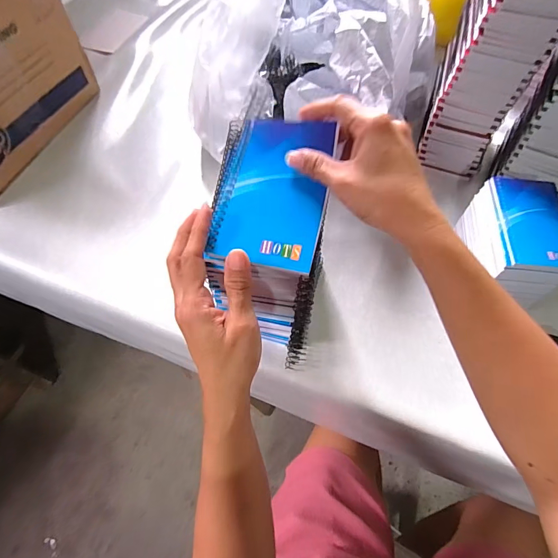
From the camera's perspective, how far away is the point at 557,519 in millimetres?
213

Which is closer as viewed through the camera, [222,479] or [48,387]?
[222,479]

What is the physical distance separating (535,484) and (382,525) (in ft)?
1.083

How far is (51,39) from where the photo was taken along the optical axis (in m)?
0.555

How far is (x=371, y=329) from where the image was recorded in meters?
0.451

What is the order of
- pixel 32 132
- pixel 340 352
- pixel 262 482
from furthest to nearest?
1. pixel 32 132
2. pixel 340 352
3. pixel 262 482

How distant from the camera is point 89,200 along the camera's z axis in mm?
546

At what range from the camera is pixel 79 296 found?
1.631 feet

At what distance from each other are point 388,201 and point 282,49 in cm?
41.3

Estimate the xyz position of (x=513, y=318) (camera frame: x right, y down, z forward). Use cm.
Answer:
(15.1, 2.6, 23.2)

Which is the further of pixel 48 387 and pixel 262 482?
pixel 48 387

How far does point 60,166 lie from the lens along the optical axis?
579mm

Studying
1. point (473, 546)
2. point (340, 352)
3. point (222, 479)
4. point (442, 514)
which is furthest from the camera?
point (442, 514)

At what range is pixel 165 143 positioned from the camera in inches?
24.14

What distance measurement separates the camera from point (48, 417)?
3.639ft

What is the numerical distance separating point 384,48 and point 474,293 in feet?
1.331

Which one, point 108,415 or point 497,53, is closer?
point 497,53

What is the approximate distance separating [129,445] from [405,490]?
808 mm

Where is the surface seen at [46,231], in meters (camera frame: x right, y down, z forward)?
(-0.296, -0.057, 0.516)

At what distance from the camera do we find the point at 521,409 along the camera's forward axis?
232 mm

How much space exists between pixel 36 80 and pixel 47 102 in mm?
33

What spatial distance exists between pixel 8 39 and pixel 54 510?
1.062 m

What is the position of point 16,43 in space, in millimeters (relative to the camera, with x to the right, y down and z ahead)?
(-321, -287, 520)
